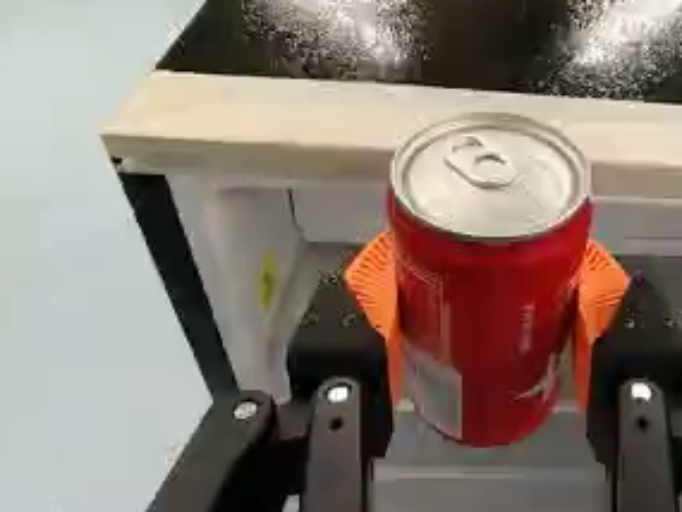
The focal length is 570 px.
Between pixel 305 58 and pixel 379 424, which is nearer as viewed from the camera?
pixel 379 424

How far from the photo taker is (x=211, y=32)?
1.080 ft

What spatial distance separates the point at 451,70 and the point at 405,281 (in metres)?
0.16

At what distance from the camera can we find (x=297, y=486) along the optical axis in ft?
0.43

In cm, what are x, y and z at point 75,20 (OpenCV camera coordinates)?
(-82.4, -75.6, 197.5)

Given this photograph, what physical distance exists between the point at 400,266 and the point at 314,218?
25.2cm

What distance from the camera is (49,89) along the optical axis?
1.72 m

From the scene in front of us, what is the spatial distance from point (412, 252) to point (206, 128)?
152mm

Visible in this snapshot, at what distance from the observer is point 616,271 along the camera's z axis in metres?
0.16

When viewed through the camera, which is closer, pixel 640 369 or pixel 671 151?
pixel 640 369

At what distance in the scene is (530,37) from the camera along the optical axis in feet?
1.02

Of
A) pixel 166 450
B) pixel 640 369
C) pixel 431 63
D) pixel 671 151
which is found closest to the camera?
pixel 640 369

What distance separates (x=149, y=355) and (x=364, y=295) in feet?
3.42

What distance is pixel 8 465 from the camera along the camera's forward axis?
1.05 meters

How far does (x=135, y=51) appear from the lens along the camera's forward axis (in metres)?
1.84

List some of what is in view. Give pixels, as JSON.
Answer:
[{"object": "small fridge", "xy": [568, 116]}, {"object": "red can", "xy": [491, 295]}]

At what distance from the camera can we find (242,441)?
132 millimetres

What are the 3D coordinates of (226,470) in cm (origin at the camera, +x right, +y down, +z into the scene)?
(-2.0, 4.0, 12.6)
